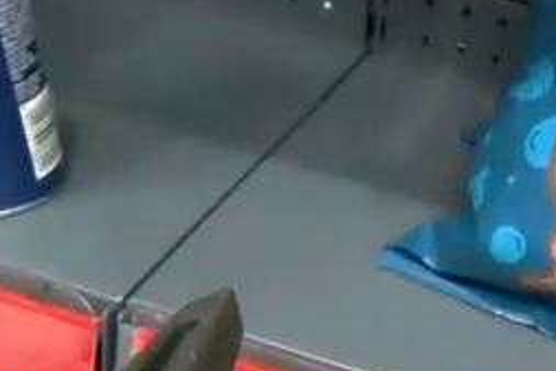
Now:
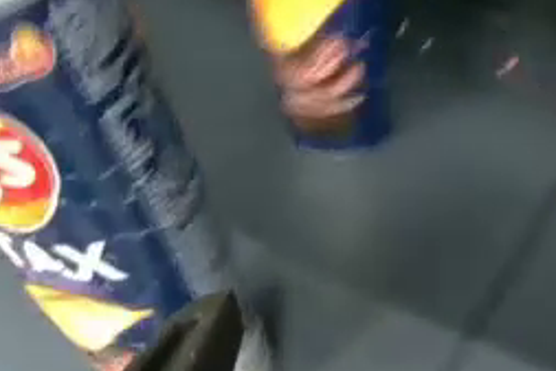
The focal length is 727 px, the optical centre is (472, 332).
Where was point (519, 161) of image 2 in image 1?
[307, 60]
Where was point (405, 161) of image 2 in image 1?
[202, 56]
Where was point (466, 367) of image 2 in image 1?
[261, 176]
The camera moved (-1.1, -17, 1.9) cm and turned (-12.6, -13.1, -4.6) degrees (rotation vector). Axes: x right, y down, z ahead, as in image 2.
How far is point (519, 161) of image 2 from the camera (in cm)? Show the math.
Match in image 1: (307, 60)
Lens distortion: small
Without the rotation = (307, 60) rotated by (12.6, 13.1, 4.6) degrees = (498, -140)
Disparity in y = -140 - 161 = -301 px
Pixels from centre = -140 - 332 = -472 px
Depth = (focal length * move down - pixels from centre * move ahead) / disparity = (727 * (-17) - (-472) * 1.9) / (-301) = (-12359 - (-896.8)) / (-301) = -11462.2 / (-301) = 38.1 cm
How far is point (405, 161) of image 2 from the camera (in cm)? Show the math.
Match in image 1: (202, 56)
Lens distortion: small
Without the rotation = (202, 56) rotated by (12.6, 13.1, 4.6) degrees = (390, -141)
Disparity in y = -141 - 161 = -302 px
Pixels from centre = -141 - 332 = -473 px
Depth = (focal length * move down - pixels from centre * move ahead) / disparity = (727 * (-17) - (-473) * 1.9) / (-302) = (-12359 - (-898.7)) / (-302) = -11460.3 / (-302) = 37.9 cm
